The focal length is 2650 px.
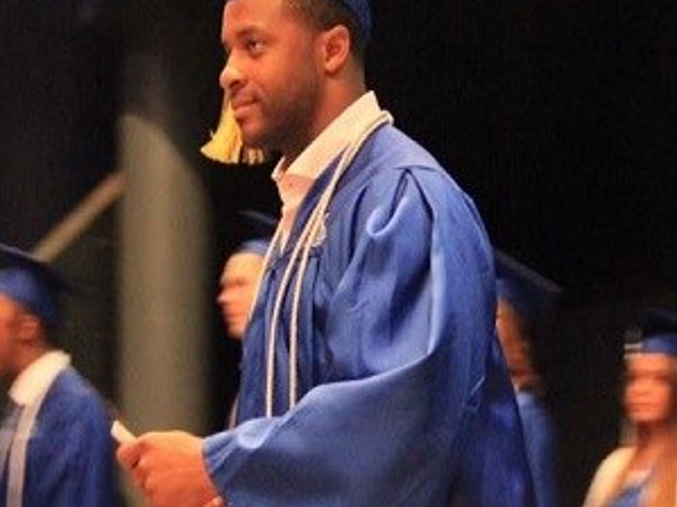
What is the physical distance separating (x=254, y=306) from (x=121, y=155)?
7.06 meters

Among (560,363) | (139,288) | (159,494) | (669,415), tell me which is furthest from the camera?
(560,363)

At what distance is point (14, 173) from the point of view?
1101cm

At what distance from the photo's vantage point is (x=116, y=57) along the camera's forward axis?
11553 millimetres

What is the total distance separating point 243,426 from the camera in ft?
12.1

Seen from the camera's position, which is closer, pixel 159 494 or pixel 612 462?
pixel 159 494

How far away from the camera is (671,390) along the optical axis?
7537 mm

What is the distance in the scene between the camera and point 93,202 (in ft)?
37.1

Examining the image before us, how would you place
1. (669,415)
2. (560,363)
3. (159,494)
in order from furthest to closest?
(560,363) → (669,415) → (159,494)

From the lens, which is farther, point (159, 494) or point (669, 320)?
point (669, 320)

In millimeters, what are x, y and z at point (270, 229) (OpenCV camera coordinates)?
(-206, -72, 8031)

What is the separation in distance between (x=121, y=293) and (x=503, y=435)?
23.4ft

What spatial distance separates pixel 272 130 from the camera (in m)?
4.05

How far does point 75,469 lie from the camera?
7332mm

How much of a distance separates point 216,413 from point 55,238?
120cm

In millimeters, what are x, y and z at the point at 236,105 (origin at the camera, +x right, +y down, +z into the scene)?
(-156, -227, 4065)

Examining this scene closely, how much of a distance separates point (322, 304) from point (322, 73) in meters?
0.40

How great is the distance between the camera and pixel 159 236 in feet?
35.2

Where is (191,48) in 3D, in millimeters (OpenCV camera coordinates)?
(-603, -838, 10887)

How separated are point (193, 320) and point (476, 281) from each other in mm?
6900

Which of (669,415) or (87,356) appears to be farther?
(87,356)

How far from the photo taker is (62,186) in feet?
36.9

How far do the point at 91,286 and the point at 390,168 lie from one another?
23.9ft
